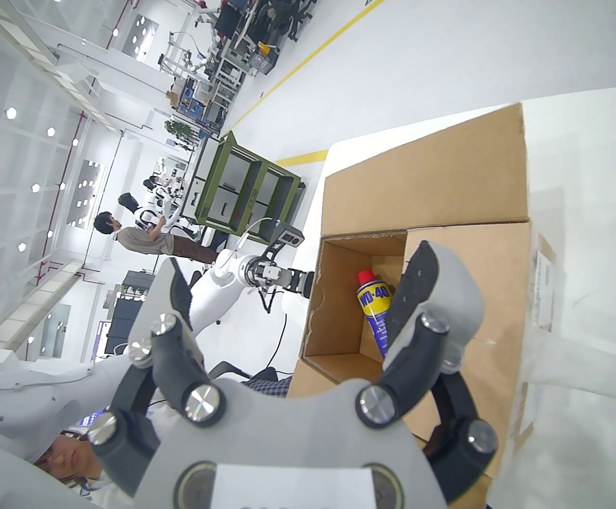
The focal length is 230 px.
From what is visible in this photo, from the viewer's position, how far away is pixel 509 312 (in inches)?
7.68

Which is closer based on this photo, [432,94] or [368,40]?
[432,94]

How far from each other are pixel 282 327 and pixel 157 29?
729.6 centimetres

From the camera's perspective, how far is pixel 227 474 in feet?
0.14

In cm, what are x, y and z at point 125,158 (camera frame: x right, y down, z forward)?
(-426.2, -218.5, 560.1)

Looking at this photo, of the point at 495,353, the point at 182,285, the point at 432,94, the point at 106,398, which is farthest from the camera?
the point at 432,94

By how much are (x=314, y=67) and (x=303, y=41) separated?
99.8 cm

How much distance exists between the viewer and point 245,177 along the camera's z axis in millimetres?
2003

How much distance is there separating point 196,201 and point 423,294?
2086mm

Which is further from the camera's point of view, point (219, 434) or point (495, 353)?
point (495, 353)

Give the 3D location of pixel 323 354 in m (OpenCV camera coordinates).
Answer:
(0.050, 0.206, 0.437)

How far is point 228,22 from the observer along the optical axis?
136.59 inches

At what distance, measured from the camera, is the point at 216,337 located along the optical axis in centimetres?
276.7

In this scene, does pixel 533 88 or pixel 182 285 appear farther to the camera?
pixel 533 88

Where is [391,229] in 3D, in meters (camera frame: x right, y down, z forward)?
(0.132, -0.024, 0.318)

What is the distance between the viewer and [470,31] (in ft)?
3.67

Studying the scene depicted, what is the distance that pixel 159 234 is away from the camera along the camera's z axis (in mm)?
2575

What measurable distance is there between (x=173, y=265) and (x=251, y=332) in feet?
7.34

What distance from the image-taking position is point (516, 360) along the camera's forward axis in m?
0.18

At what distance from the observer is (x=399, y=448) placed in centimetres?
4.7

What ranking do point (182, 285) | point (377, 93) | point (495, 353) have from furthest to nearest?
point (377, 93), point (495, 353), point (182, 285)

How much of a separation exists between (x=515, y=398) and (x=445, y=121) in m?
0.49

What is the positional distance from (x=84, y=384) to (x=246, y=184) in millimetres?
1768
